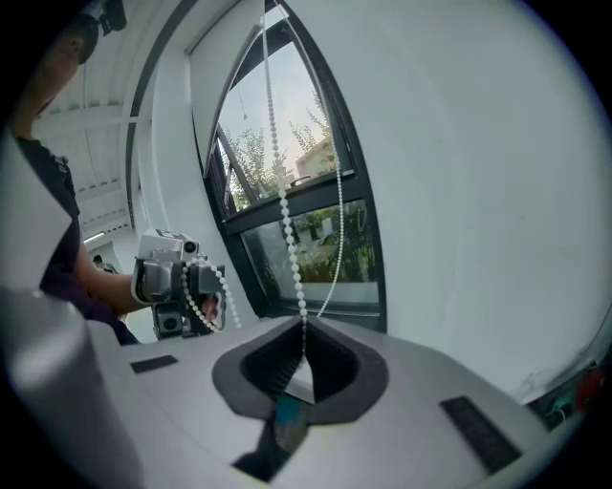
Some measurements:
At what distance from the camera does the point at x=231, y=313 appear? ~27.6 in
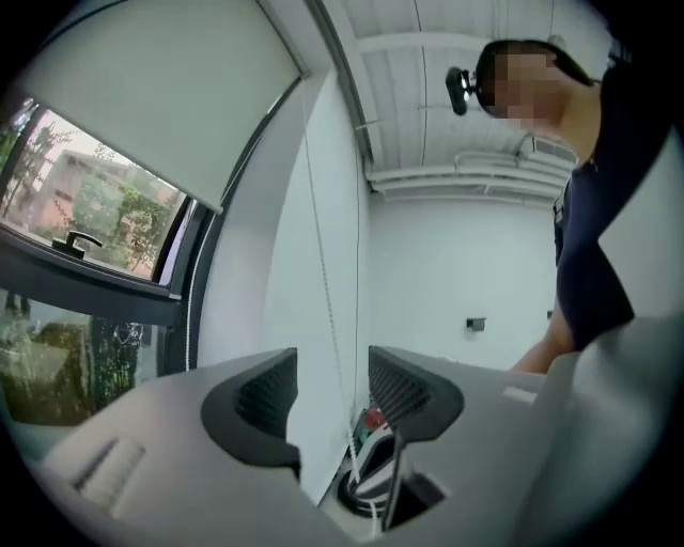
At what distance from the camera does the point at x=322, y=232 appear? ~20.3 in
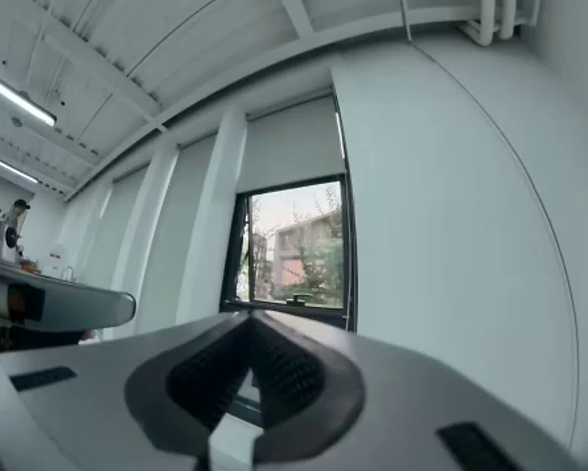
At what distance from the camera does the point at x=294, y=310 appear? ~39.5 in
